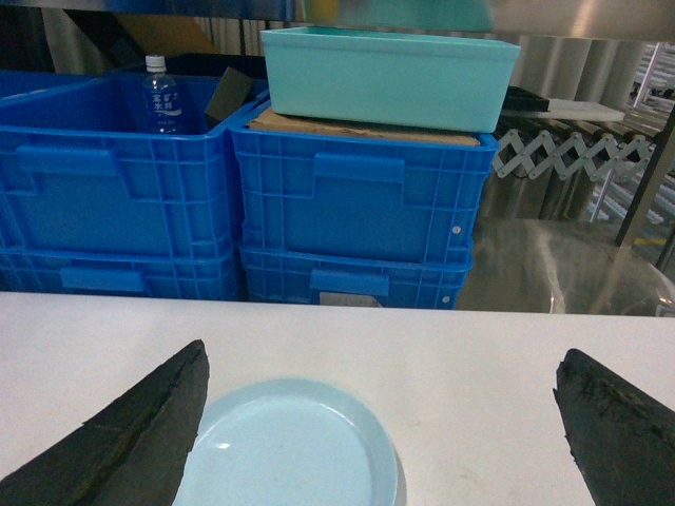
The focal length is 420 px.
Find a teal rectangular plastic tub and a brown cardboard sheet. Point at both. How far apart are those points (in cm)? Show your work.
Teal rectangular plastic tub: pixel (384, 75), depth ≈ 51.4 cm
Brown cardboard sheet: pixel (358, 128), depth ≈ 55.3 cm
Offset across the image ≈ 6.1 cm
Depth offset = 55.3 - 51.4 = 3.9 cm
Distance = sqrt(offset across the image^2 + depth offset^2) = sqrt(6.1^2 + 3.9^2) = 7.2 cm
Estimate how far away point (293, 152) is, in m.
0.488
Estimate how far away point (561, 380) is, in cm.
9.9
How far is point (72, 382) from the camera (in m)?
0.419
